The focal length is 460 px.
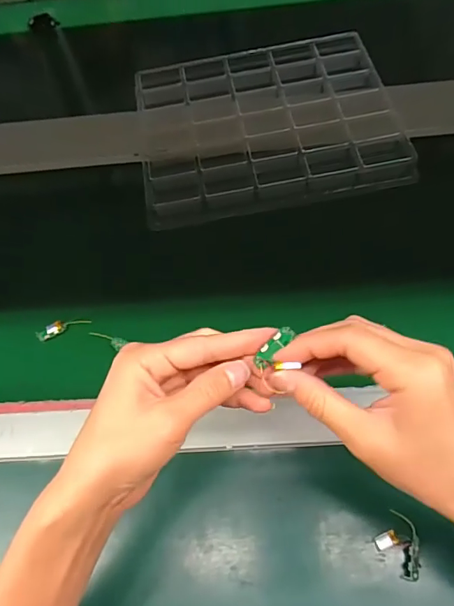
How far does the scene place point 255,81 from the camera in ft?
1.894

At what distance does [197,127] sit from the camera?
0.532 metres

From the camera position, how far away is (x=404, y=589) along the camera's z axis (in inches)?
12.88

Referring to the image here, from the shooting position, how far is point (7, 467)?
0.389m

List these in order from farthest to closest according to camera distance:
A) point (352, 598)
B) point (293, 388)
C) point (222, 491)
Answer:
point (222, 491), point (352, 598), point (293, 388)

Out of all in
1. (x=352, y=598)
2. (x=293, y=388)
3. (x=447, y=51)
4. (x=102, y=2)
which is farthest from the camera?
(x=447, y=51)

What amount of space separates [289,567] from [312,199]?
35.5 cm

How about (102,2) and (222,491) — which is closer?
(222,491)

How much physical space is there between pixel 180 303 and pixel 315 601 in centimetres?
53.7

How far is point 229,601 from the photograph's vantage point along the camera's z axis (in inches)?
13.28

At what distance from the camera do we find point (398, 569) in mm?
332

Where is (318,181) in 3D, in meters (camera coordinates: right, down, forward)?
(0.100, -0.133, 0.503)

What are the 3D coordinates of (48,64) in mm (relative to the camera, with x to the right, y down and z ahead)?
(-333, -443, 853)

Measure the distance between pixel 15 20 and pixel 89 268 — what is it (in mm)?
426

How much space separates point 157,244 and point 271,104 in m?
0.299

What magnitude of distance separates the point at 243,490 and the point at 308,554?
0.067m

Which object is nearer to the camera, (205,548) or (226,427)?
(205,548)

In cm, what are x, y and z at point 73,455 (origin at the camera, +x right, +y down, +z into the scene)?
(-8.1, 8.1, 24.3)

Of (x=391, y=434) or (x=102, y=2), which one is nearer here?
(x=391, y=434)

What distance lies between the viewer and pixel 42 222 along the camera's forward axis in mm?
702

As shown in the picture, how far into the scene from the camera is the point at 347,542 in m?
0.345

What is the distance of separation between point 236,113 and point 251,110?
0.070ft

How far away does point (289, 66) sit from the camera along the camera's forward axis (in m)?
0.580
